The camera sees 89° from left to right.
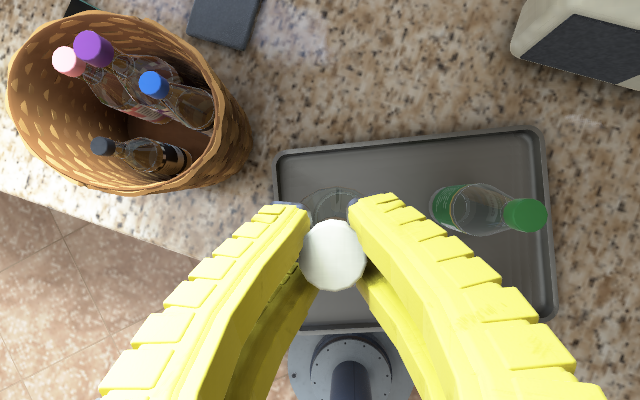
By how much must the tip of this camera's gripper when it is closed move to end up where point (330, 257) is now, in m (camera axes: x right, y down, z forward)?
(-0.002, 0.003, -0.016)

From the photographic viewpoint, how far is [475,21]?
1.579 feet

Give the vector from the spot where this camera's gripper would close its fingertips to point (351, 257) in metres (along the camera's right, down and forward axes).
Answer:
(0.007, 0.002, -0.017)

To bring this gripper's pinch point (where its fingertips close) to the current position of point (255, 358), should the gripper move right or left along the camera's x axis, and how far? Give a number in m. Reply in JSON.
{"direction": "left", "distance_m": 0.027}

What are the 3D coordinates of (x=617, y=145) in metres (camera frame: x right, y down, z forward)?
(0.426, -0.078, 0.467)

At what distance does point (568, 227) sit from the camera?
1.556 feet

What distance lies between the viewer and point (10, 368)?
1.56 m

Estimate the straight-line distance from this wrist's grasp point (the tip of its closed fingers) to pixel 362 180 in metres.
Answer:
0.36

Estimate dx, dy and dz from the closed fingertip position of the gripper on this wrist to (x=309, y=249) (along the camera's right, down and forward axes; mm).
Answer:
(-10, 0, -15)

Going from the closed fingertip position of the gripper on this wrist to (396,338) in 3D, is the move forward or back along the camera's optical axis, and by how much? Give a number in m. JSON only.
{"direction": "back", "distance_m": 0.030}

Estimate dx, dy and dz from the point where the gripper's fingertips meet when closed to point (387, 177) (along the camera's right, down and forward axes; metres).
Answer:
(0.097, -0.054, 0.349)

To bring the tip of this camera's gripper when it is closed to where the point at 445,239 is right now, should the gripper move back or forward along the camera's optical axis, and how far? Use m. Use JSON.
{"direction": "back", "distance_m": 0.046}

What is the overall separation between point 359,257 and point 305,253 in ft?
0.07

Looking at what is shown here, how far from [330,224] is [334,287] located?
2.5cm

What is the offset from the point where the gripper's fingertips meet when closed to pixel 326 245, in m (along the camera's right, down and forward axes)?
(-0.003, -0.002, -0.016)

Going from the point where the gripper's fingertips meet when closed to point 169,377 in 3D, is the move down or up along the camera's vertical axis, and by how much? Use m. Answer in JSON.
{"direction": "down", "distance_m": 0.018}

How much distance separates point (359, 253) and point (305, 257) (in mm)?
22

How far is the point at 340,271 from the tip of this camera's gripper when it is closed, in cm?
1.8

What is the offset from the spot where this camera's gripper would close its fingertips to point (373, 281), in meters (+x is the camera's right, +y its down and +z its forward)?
(0.016, 0.013, -0.012)

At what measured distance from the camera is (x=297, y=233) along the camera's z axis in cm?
12.5
